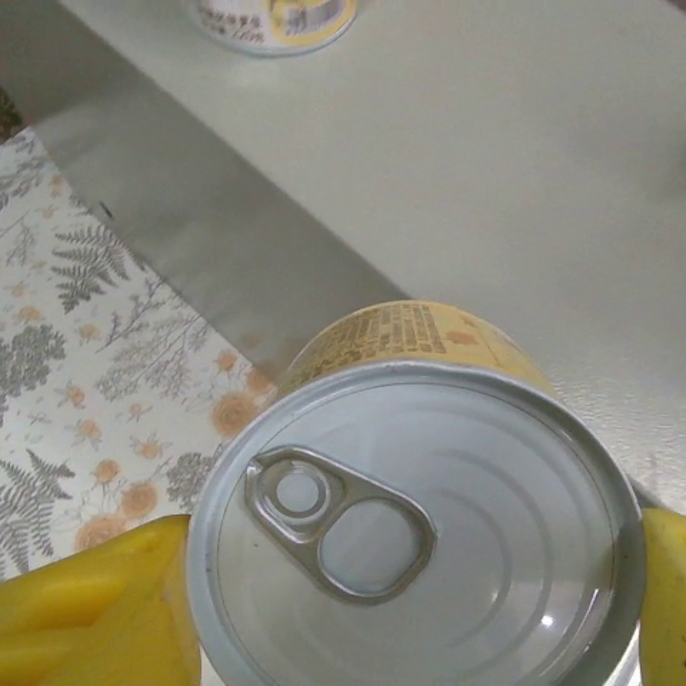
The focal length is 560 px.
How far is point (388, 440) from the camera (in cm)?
8.5
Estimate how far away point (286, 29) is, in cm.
21.5
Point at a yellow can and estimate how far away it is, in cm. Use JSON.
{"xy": [403, 329], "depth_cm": 10.3}
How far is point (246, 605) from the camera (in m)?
0.085
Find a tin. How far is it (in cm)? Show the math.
Position in the image: (257, 27)
Edge pixels: (200, 27), (346, 27)
Apparent span = 346 - 200 = 146 px
Physical span ~ 5.8 cm
Depth = focal length * physical span / apparent span = 560 * 5.8 / 146 = 22.2 cm
